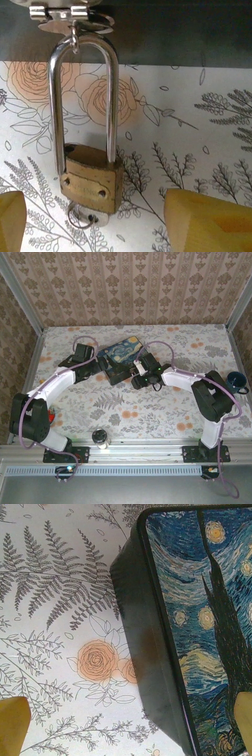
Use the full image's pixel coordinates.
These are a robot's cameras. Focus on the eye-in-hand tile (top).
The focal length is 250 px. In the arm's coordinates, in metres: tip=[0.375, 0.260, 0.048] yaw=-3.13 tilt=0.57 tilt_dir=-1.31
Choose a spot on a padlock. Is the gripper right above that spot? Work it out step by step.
Padlock: at (90, 174)
Where the gripper would land: (99, 194)
Offset right in the image ~ -0.003 m
Offset up in the image ~ 0.008 m
Image right, in the arm's axes = (cos(yaw), sin(yaw)) = (cos(-3.13), sin(-3.13)) = (-1.000, -0.012)
Image up, in the arm's axes = (-sin(yaw), cos(yaw)) = (0.012, -1.000)
Move = offset right * image right + offset up * image up = -0.003 * (-1.000, -0.012) + 0.008 * (0.012, -1.000) = (0.003, -0.008) m
New position = tip + move = (0.375, 0.260) + (0.003, -0.008) = (0.378, 0.252) m
Distance to move = sqrt(0.003**2 + (-0.008)**2) = 0.009 m
Lined up (within 0.02 m)? 0.009 < 0.02, so yes
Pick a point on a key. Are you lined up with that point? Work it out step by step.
Key: at (89, 215)
Where the gripper would land: (99, 194)
Offset right in the image ~ -0.008 m
Offset up in the image ~ -0.016 m
Image right, in the arm's axes = (cos(yaw), sin(yaw)) = (cos(-3.13), sin(-3.13)) = (-1.000, -0.012)
Image up, in the arm's axes = (-sin(yaw), cos(yaw)) = (0.012, -1.000)
Move = offset right * image right + offset up * image up = -0.008 * (-1.000, -0.012) + (-0.016) * (0.012, -1.000) = (0.008, 0.016) m
New position = tip + move = (0.375, 0.260) + (0.008, 0.016) = (0.383, 0.276) m
Distance to move = sqrt(0.008**2 + 0.016**2) = 0.018 m
Lined up (within 0.02 m)? 0.018 < 0.02, so yes
